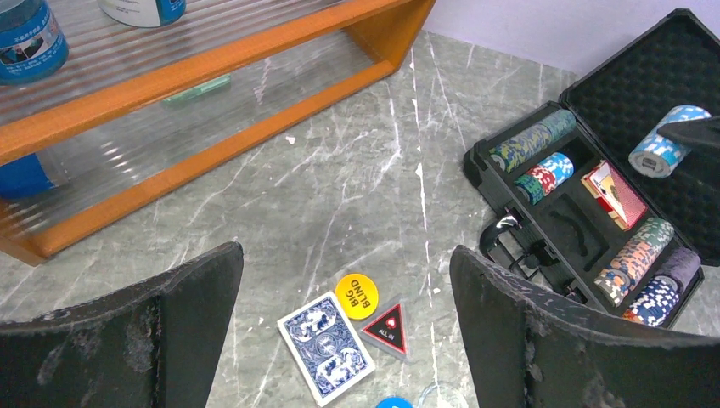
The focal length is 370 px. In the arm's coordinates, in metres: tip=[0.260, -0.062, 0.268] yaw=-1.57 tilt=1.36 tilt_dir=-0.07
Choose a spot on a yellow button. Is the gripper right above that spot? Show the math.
Yellow button: pixel (356, 291)
Spot straight below the gripper: (274, 332)
Offset right in the image ≈ 0.084 m
Offset up in the image ≈ 0.047 m
Image right, in the arm's axes = (cos(yaw), sin(yaw)) = (cos(-1.57), sin(-1.57)) = (0.001, -1.000)
Image up, in the arm's axes = (-sin(yaw), cos(yaw)) = (1.000, 0.001)
Move = offset right · image right + offset up · image up = 0.084 · (0.001, -1.000) + 0.047 · (1.000, 0.001) = (0.047, -0.084) m
Goal = tip + move = (0.260, -0.062) + (0.047, -0.084) = (0.307, -0.146) m
Distance to move = √(0.047² + (-0.084)²) = 0.096 m
Lined up (within 0.02 m)? 0.096 ≥ 0.02, so no
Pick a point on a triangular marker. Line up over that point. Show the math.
Triangular marker: pixel (383, 333)
Spot straight below the gripper: (274, 332)
Offset right in the image ≈ 0.114 m
Offset up in the image ≈ 0.003 m
Image right, in the arm's axes = (cos(yaw), sin(yaw)) = (cos(-1.57), sin(-1.57)) = (0.001, -1.000)
Image up, in the arm's axes = (-sin(yaw), cos(yaw)) = (1.000, 0.001)
Move = offset right · image right + offset up · image up = 0.114 · (0.001, -1.000) + 0.003 · (1.000, 0.001) = (0.003, -0.114) m
Goal = tip + move = (0.260, -0.062) + (0.003, -0.114) = (0.263, -0.176) m
Distance to move = √(0.003² + (-0.114)²) = 0.114 m
Lined up before moving (within 0.02 m)? 0.114 ≥ 0.02, so no
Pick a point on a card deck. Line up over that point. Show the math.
Card deck: pixel (336, 363)
Spot straight below the gripper: (274, 332)
Offset right in the image ≈ 0.061 m
Offset up in the image ≈ -0.029 m
Image right, in the arm's axes = (cos(yaw), sin(yaw)) = (cos(-1.57), sin(-1.57)) = (0.001, -1.000)
Image up, in the arm's axes = (-sin(yaw), cos(yaw)) = (1.000, 0.001)
Move = offset right · image right + offset up · image up = 0.061 · (0.001, -1.000) + (-0.029) · (1.000, 0.001) = (-0.029, -0.061) m
Goal = tip + move = (0.260, -0.062) + (-0.029, -0.061) = (0.231, -0.123) m
Distance to move = √((-0.029)² + (-0.061)²) = 0.068 m
Lined up before moving (within 0.02 m)? 0.068 ≥ 0.02, so no
